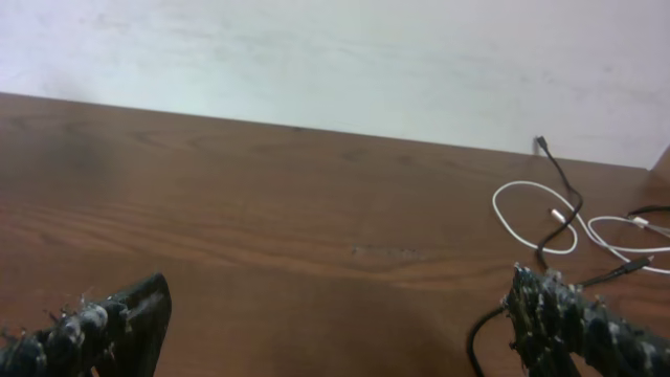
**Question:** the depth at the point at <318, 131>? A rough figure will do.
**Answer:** 61 cm

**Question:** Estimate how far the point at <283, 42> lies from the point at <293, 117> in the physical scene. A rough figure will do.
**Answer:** 13 cm

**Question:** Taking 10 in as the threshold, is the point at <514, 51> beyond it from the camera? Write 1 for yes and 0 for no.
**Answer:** 1

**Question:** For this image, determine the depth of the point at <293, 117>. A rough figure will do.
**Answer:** 61 cm

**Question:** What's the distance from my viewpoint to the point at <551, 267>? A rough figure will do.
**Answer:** 37 cm

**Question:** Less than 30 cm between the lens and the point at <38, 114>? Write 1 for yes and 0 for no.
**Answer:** 0

